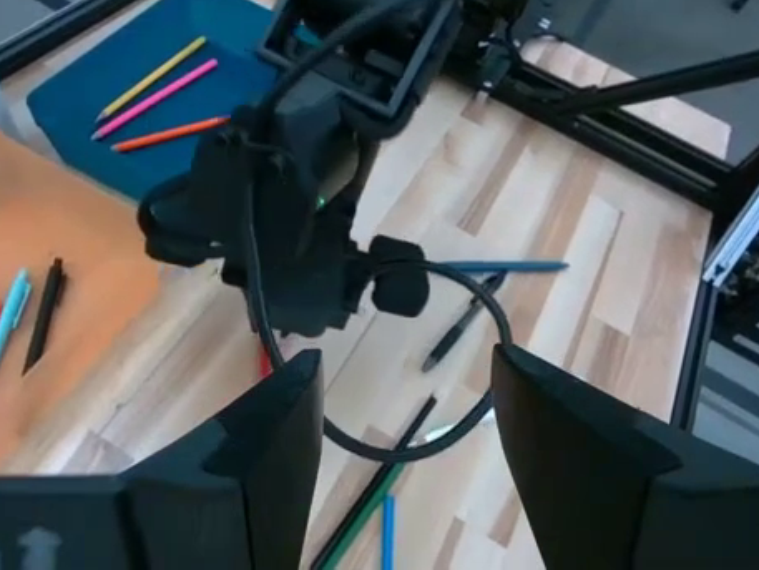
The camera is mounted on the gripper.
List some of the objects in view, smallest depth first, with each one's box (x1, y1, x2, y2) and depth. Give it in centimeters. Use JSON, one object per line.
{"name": "black pen", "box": [23, 258, 66, 376], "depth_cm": 43.4}
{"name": "black pen", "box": [422, 273, 507, 372], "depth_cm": 52.1}

